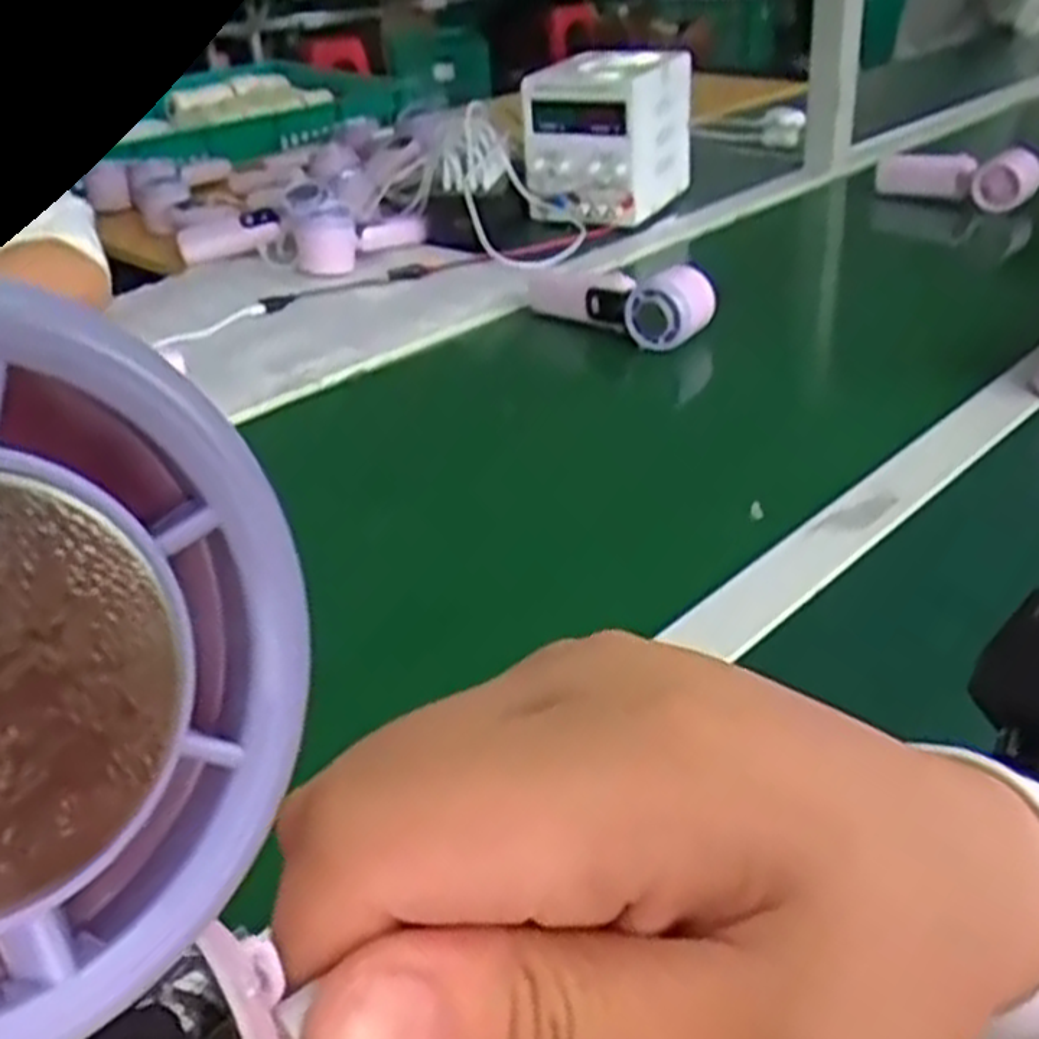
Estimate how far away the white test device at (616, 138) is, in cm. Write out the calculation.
Opposite edges: (616, 49), (616, 227)
Actual size: about 20.4 cm
Apparent size = 227 - 49 = 178 px
Focal length: about 1080 px
Distance = focal length * actual size / apparent size = 1080 * 20.4 / 178 = 123.8 cm
